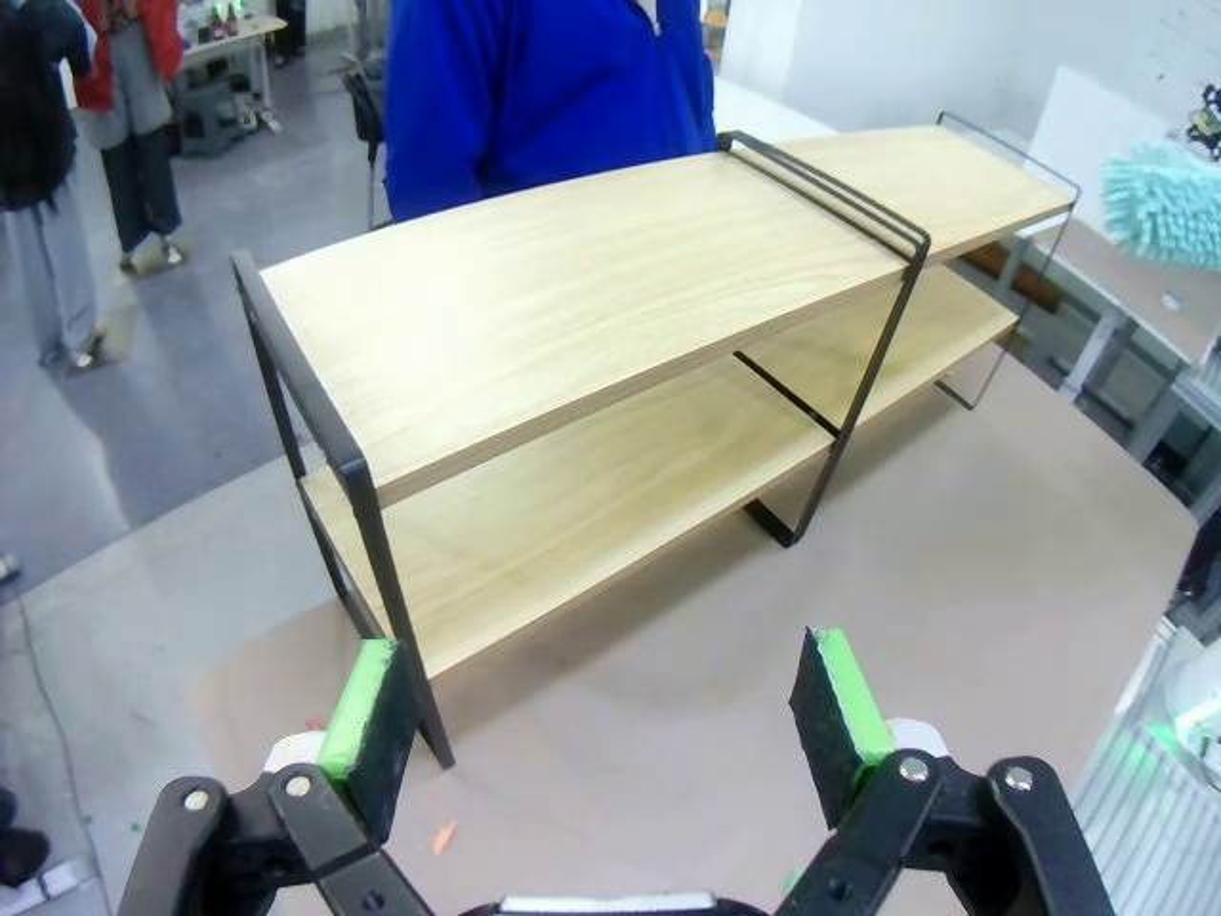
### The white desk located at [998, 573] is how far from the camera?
Roughly 27.5 inches from the viewpoint.

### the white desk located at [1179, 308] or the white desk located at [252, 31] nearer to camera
The white desk located at [1179, 308] is in front.

